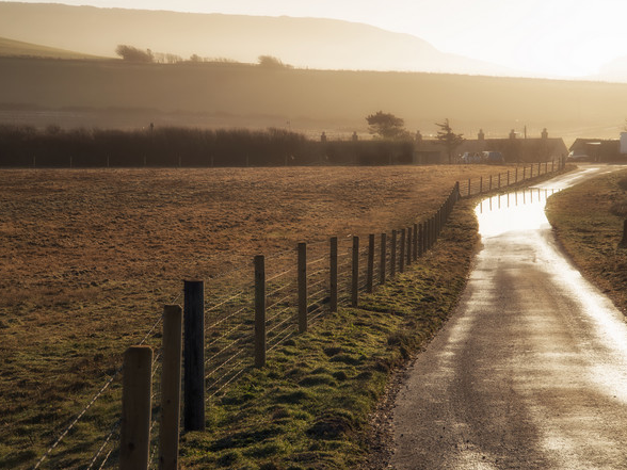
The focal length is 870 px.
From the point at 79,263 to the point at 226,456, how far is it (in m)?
24.0

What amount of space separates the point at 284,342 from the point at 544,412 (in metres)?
5.08

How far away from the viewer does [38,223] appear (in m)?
43.9

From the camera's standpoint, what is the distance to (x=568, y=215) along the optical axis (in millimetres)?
49878

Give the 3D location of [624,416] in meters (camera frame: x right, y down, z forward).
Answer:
(3.82, 2.23, 10.77)

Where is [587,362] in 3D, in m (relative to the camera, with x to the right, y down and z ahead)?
(4.45, 2.08, 14.22)

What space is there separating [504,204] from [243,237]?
25604mm

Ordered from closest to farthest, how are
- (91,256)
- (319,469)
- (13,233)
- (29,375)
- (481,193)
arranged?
1. (319,469)
2. (29,375)
3. (91,256)
4. (13,233)
5. (481,193)

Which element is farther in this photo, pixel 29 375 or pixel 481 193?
pixel 481 193

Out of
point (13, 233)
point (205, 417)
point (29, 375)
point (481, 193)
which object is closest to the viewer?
point (205, 417)

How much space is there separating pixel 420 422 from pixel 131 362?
5488mm

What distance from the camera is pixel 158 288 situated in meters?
24.7

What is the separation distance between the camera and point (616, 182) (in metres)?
69.1

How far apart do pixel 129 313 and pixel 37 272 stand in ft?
34.7

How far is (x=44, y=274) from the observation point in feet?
95.3

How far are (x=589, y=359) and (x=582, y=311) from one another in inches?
221

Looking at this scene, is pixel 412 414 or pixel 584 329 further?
pixel 584 329

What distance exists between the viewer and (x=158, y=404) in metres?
11.0

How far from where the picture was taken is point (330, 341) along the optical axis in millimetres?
14882

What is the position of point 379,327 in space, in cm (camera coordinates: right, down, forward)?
(125, 177, 1658)

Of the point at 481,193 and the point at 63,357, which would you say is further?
the point at 481,193

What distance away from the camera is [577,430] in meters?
10.2

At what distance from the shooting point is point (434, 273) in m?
26.2
